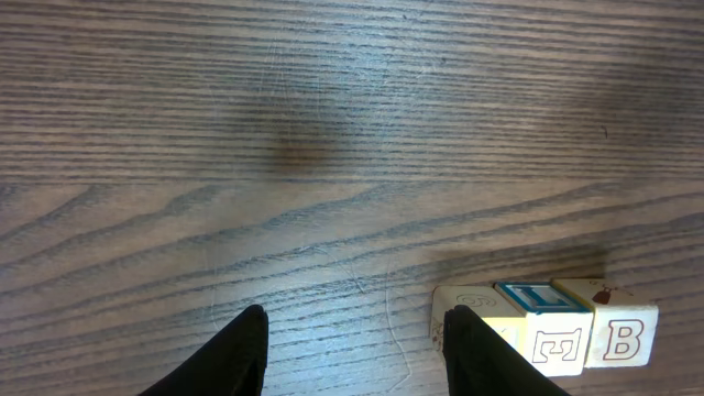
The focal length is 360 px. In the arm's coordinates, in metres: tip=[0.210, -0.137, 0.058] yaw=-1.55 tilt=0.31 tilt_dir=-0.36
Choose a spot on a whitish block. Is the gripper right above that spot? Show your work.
Whitish block: at (624, 325)
Where the gripper would land: (333, 247)
Gap right in the picture ≈ 0.122 m
Gap up in the picture ≈ -0.029 m
Picture right, in the arm's axes = (cos(yaw), sin(yaw)) = (cos(-1.55), sin(-1.55)) = (0.021, -1.000)
Picture up, in the arm's axes = (-sin(yaw), cos(yaw)) = (1.000, 0.021)
Move = gap right × picture right + gap up × picture up = 0.122 × (0.021, -1.000) + (-0.029) × (1.000, 0.021) = (-0.026, -0.123) m
Target = tip + move = (0.210, -0.137) + (-0.026, -0.123) = (0.184, -0.260) m
Length of the move = √((-0.026)² + (-0.123)²) = 0.126 m
Lined up (within 0.02 m)? 0.126 ≥ 0.02, so no
